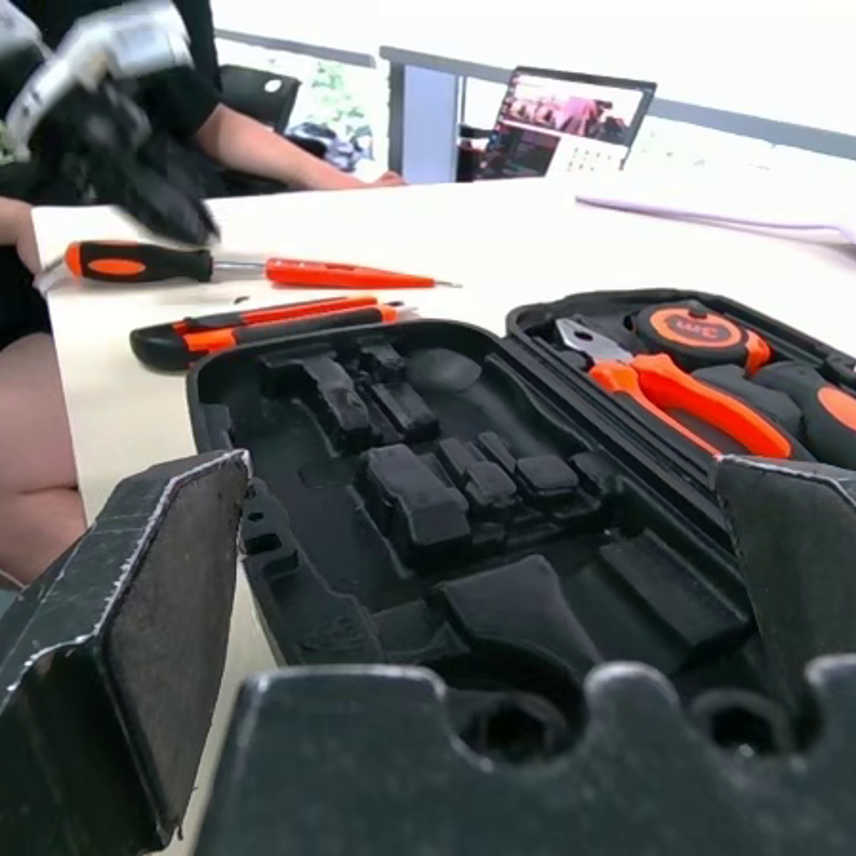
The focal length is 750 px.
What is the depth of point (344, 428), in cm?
29.3
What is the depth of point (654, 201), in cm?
66.7
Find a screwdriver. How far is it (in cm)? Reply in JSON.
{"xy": [109, 262], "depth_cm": 43.7}
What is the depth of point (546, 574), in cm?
22.3
